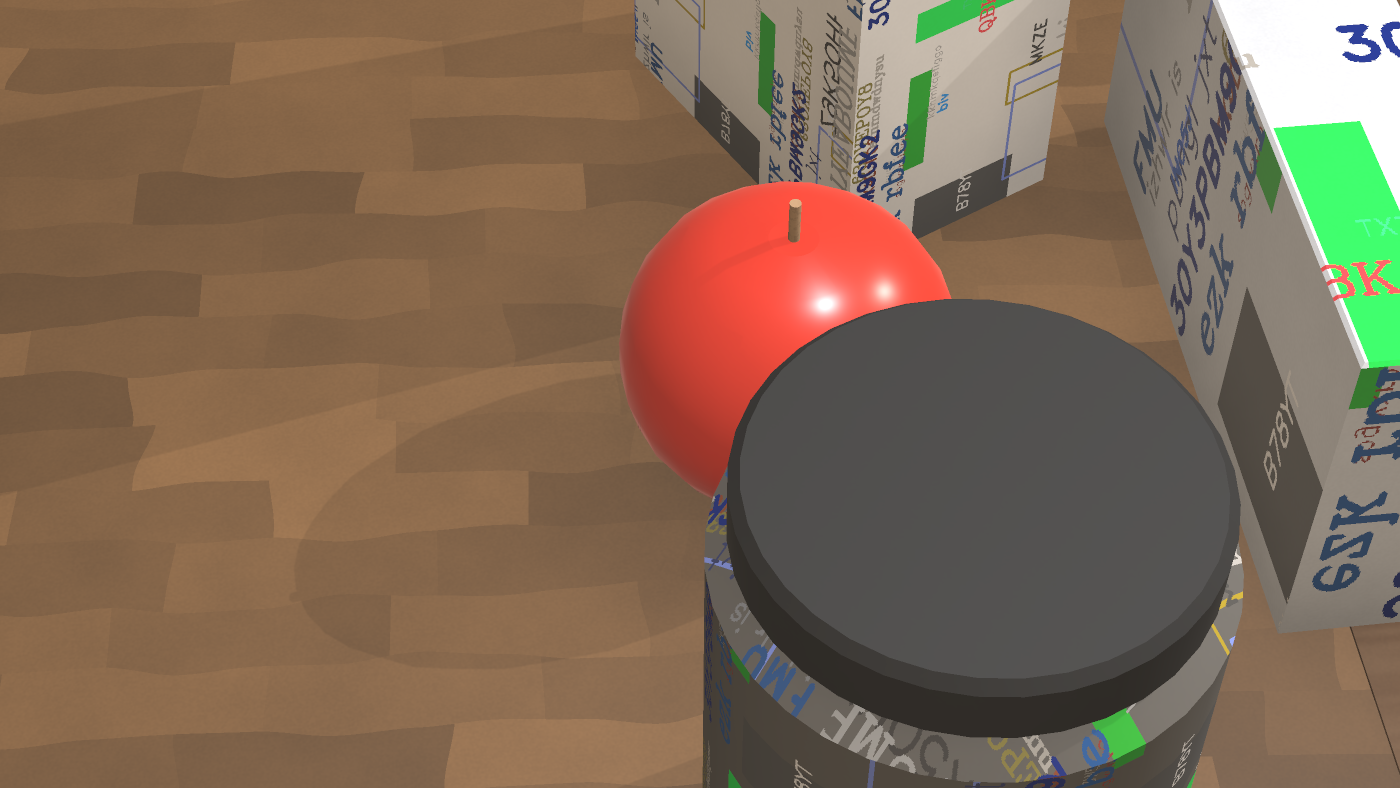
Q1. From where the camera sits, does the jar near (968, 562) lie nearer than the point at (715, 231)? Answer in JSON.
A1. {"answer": true}

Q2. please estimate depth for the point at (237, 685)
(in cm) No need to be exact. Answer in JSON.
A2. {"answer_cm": 51}

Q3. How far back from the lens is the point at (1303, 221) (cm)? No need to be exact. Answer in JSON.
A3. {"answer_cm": 48}

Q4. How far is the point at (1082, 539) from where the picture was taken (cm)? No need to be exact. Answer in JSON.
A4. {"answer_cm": 38}

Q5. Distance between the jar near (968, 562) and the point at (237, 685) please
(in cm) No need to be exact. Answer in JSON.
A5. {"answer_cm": 20}

